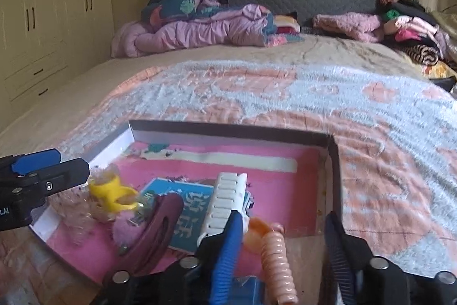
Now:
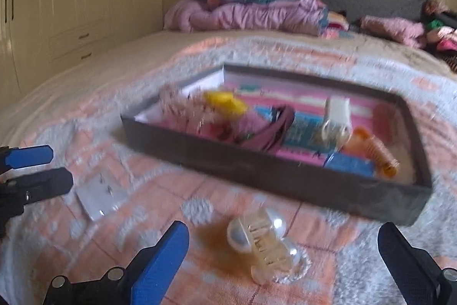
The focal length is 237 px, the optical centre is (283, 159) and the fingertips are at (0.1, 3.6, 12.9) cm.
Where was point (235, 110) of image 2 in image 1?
[114, 208]
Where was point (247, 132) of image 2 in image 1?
[122, 245]
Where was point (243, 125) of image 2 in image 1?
[117, 236]
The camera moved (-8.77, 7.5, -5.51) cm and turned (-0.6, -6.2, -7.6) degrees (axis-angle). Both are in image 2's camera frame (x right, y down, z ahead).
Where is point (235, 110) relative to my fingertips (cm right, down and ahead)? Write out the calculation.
Same point in image 1: (114, 208)
Lens distortion: too large to triangulate
Depth ≈ 24.3 cm
Right of the camera ≈ -5.1 cm
Down from the camera ≈ -5.1 cm
From the fingertips = (right, down, depth) − fingertips = (-5.1, -5.1, 24.3) − (0.1, 3.6, 12.9) = (-5.2, -8.7, 11.4) cm
Between the fingers? no
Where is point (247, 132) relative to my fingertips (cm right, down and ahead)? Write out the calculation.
Same point in image 1: (122, 245)
Lens distortion: too large to triangulate
Depth ≈ 21.6 cm
Right of the camera = (x − centre x) × depth ÷ focal length = (247 − 283) × 21.6 ÷ 237 = -3.3 cm
Down from the camera = (y − centre y) × depth ÷ focal length = (132 − 159) × 21.6 ÷ 237 = -2.5 cm
From the fingertips = (right, down, depth) − fingertips = (-3.3, -2.5, 21.6) − (0.1, 3.6, 12.9) = (-3.4, -6.1, 8.7) cm
Between the fingers? no
